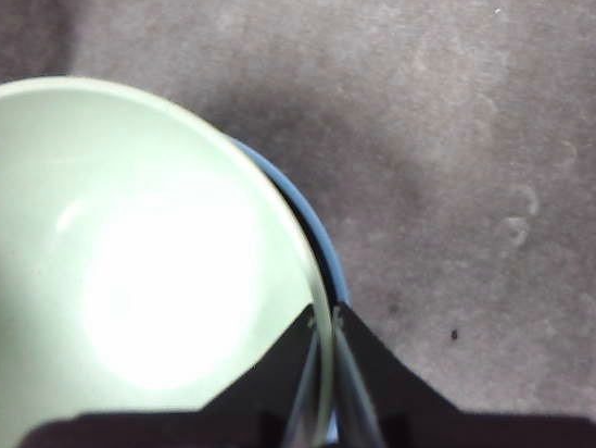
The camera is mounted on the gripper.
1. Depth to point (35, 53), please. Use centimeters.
About 22.9 cm.
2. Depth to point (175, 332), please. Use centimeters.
About 16.7 cm.
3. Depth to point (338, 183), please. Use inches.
About 7.6 in.
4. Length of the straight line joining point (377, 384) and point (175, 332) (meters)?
About 0.096 m.
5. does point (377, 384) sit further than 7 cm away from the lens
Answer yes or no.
Yes.
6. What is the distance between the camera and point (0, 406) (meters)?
About 0.152 m.
